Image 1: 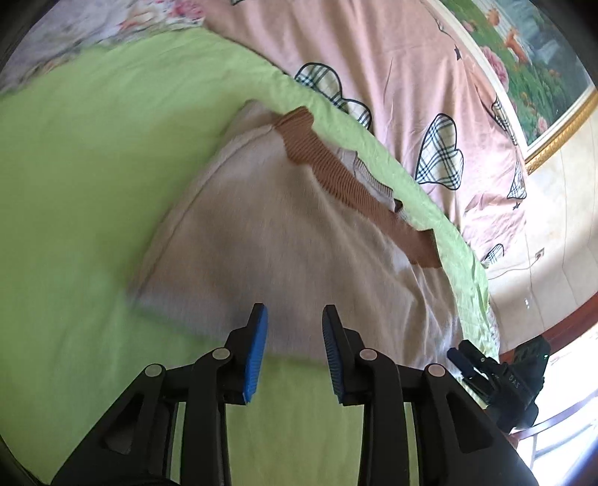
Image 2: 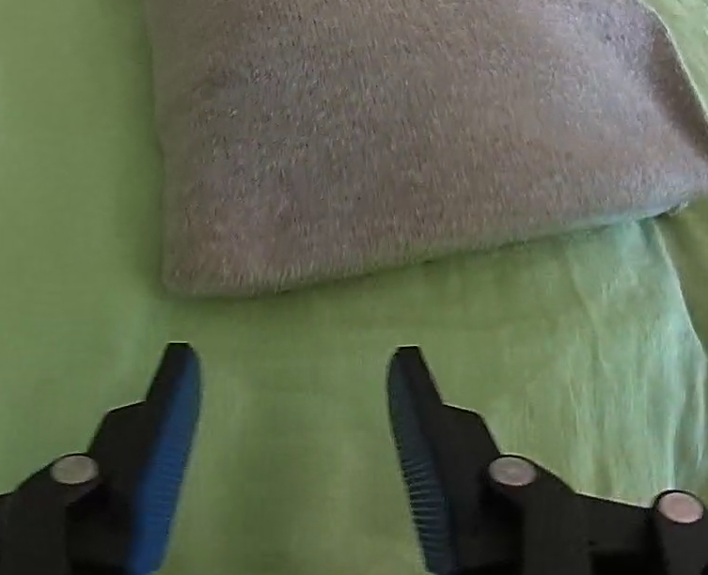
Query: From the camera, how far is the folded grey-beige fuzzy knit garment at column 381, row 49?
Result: 0.156 m
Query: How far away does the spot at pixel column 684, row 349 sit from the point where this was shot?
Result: 0.214 m
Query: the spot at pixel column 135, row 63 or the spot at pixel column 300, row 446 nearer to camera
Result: The spot at pixel column 300, row 446
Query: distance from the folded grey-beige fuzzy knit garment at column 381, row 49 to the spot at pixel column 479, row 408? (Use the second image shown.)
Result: 0.109 m
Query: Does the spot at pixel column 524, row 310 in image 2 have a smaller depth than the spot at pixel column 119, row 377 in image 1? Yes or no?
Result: No
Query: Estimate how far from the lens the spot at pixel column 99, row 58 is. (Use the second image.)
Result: 0.176 m
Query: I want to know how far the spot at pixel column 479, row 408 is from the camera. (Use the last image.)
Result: 0.169 m
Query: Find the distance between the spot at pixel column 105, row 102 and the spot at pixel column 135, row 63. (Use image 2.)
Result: 0.022 m
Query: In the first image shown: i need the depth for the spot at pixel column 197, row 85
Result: 0.211 m
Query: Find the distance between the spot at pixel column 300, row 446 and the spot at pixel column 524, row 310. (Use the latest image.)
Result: 0.089 m
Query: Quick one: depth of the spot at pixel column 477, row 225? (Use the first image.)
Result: 0.605 m
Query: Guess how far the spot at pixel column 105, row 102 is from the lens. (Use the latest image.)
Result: 0.169 m
